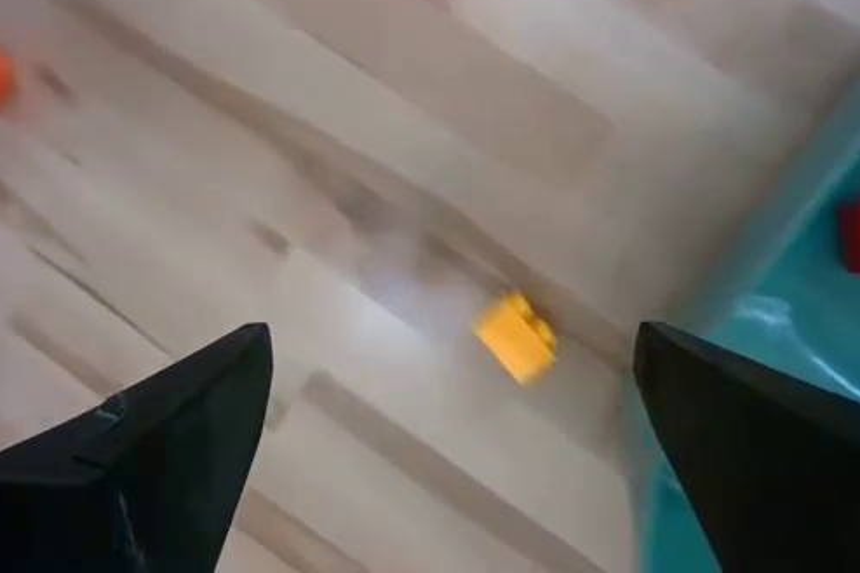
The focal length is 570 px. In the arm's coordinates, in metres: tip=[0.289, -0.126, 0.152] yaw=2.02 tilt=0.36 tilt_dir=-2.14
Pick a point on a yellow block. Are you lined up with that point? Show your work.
Yellow block: pixel (517, 337)
Spot straight below the gripper: (504, 276)
Error right in the image ≈ 0.007 m
Error up in the image ≈ -0.022 m
Image right, in the arm's axes = (cos(yaw), sin(yaw)) = (cos(2.02), sin(2.02)) = (-0.434, 0.901)
Image up, in the arm's axes = (-sin(yaw), cos(yaw)) = (-0.901, -0.434)
Move = error right × image right + error up × image up = 0.007 × (-0.434, 0.901) + (-0.022) × (-0.901, -0.434) = (0.017, 0.016) m
New position = tip + move = (0.289, -0.126) + (0.017, 0.016) = (0.306, -0.110) m
Length of the move = √(0.017² + 0.016²) = 0.023 m
Lined up (within 0.02 m)? 0.023 ≥ 0.02, so no
